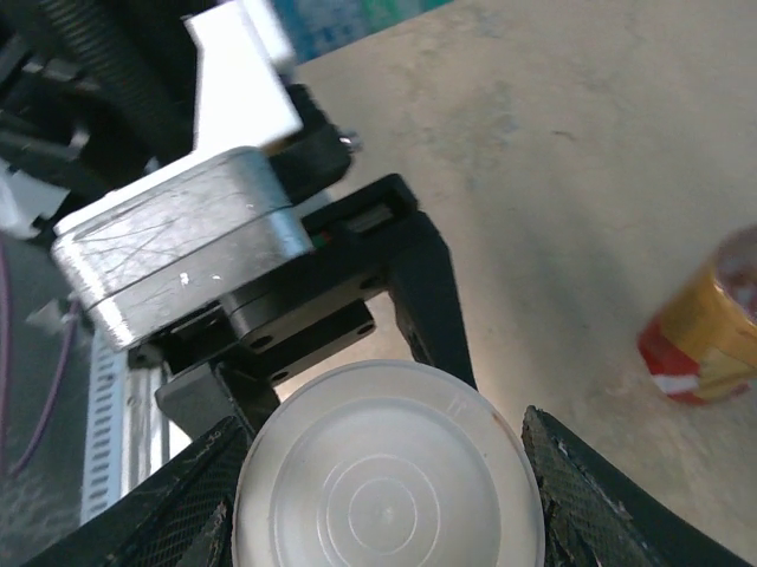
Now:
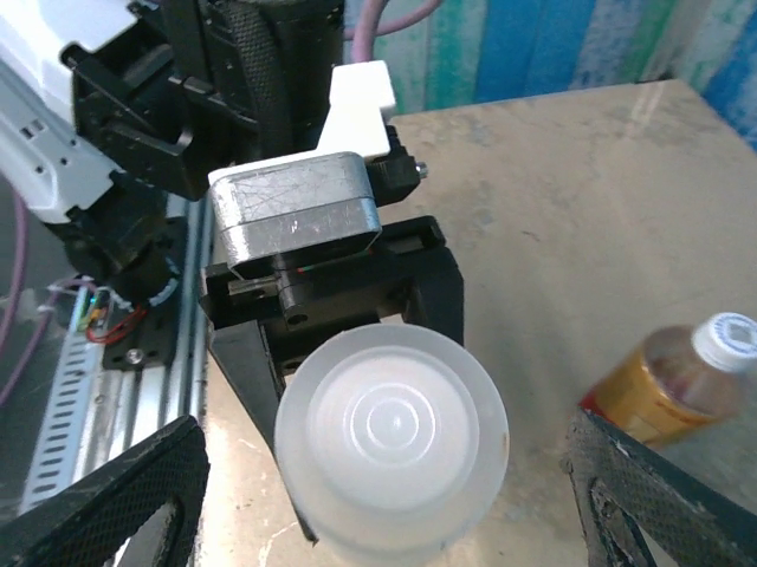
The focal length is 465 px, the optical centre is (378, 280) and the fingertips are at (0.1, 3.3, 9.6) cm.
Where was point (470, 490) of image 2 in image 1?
out of view
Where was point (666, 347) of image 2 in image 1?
[747, 256]
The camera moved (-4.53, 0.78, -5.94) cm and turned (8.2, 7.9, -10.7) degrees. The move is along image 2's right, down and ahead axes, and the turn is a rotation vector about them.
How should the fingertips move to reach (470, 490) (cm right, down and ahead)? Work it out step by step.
Same point in image 1: out of view, so can't triangulate
Depth by eye ≈ 10.7 cm
Right of the camera = (x - centre x) × depth / focal length = (470 - 378) × 10.7 / 465 = 2.1 cm
Down from the camera = (y - centre y) × depth / focal length = (490 - 280) × 10.7 / 465 = 4.8 cm
Offset = (right, down, depth) - fingertips = (2.1, 4.8, 10.7) - (0.1, 3.3, 9.6) = (2.0, 1.5, 1.1) cm
If I closed now, would that point be between the fingertips? no
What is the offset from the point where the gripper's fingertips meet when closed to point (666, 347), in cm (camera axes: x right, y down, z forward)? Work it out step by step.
Same point in image 1: (747, 256)
Lens distortion: small
Corrected for the turn = (747, 256) rotated by (-8.2, -7.9, 10.7) degrees = (649, 380)
Parallax in y = 380 - 347 = 33 px
Pixels from centre = 380 - 280 = 100 px
Depth = (focal length × move down - pixels from centre × move ahead) / parallax = (465 × 0.78 - 100 × (-5.94)) / 33 = (362.7 - (-594)) / 33 = 956.7 / 33 = 29.0 cm
Right of the camera ≈ 18.2 cm
Down from the camera ≈ 4.2 cm
Offset = (right, down, depth) - fingertips = (18.2, 4.2, 29.0) - (0.1, 3.3, 9.6) = (18.1, 0.9, 19.4) cm
If I closed now, would that point be between the fingertips? no
